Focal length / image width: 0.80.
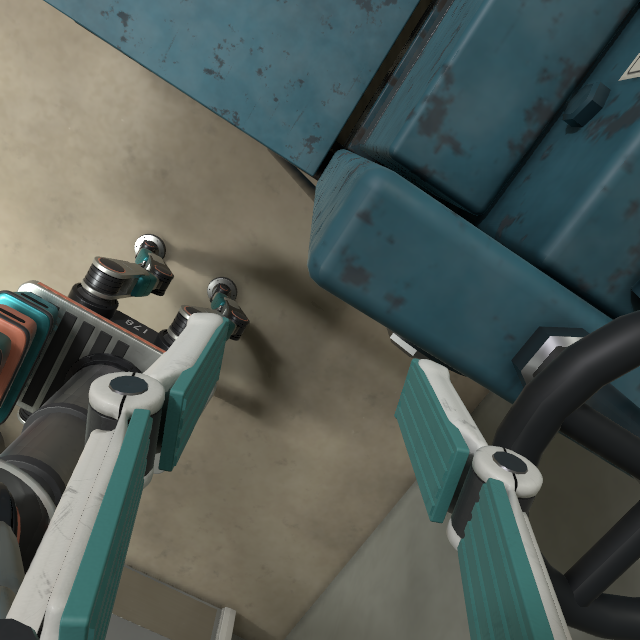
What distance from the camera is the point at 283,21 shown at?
70.4cm

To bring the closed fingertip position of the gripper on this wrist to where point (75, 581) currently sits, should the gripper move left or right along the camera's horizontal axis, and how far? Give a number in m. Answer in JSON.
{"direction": "left", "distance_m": 0.032}

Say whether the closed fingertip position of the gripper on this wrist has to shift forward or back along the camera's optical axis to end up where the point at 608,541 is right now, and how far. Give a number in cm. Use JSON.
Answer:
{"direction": "forward", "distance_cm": 4.0}

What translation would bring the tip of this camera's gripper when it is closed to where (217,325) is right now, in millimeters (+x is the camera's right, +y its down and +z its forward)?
(-32, -21, 0)

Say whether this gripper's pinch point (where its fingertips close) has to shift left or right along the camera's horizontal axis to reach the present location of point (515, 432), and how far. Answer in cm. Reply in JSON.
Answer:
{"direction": "right", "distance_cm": 7.3}

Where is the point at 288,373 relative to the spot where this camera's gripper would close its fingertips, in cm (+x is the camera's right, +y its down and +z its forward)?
(-10.8, 16.3, 162.2)

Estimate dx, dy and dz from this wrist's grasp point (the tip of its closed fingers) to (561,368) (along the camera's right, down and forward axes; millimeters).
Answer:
(87, -6, 11)

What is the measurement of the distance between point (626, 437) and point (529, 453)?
37 mm

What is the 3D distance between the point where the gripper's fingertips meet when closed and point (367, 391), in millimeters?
1669

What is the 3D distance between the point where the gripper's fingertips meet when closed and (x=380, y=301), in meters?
0.14

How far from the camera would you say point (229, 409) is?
1841 mm

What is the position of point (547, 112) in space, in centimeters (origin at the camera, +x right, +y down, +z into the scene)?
(17.6, -16.0, 39.9)

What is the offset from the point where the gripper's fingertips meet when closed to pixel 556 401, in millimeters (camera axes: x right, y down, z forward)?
(85, 5, 10)

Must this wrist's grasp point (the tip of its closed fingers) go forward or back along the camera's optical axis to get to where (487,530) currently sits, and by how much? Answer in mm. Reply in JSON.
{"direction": "back", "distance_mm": 57}

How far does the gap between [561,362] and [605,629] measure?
12.3 centimetres

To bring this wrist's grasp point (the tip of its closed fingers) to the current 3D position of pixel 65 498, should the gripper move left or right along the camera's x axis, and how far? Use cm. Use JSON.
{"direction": "left", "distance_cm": 4.5}

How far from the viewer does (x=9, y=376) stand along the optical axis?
990mm

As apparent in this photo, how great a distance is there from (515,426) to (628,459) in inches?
1.75

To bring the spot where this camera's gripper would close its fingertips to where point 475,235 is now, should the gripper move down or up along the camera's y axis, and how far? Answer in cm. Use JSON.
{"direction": "up", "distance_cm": 7.2}

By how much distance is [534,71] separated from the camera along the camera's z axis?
389mm
